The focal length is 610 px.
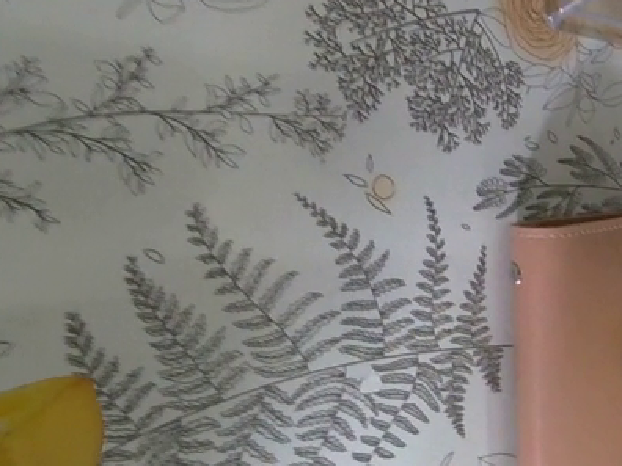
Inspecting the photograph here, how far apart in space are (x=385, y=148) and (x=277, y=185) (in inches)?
1.43

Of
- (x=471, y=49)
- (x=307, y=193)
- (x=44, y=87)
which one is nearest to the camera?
(x=44, y=87)

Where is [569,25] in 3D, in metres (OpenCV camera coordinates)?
(0.091, -0.073, 0.203)

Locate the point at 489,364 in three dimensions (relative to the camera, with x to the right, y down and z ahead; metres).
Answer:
(0.059, 0.043, 0.203)

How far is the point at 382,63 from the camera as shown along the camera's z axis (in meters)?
0.177

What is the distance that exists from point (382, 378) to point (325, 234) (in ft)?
0.157

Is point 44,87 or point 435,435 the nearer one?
point 44,87

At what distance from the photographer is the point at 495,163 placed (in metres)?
0.199

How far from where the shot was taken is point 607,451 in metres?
0.205

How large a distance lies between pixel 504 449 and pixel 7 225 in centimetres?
16.8

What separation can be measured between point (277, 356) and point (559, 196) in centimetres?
11.6

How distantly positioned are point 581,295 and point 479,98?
71mm

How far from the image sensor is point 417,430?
0.193 meters

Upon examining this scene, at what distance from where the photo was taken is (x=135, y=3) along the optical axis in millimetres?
147

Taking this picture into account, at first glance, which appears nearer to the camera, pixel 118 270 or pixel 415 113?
pixel 118 270

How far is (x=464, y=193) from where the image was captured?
0.194 m

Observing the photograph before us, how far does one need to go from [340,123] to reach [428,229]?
0.044 meters

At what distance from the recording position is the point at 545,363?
0.631 ft

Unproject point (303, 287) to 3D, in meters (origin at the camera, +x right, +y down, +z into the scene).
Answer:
(-0.002, 0.015, 0.173)

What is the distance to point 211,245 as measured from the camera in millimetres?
160

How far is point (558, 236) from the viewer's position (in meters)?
0.185

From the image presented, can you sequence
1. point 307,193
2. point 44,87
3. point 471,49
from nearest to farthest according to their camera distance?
point 44,87 < point 307,193 < point 471,49

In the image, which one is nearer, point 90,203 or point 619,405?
point 90,203
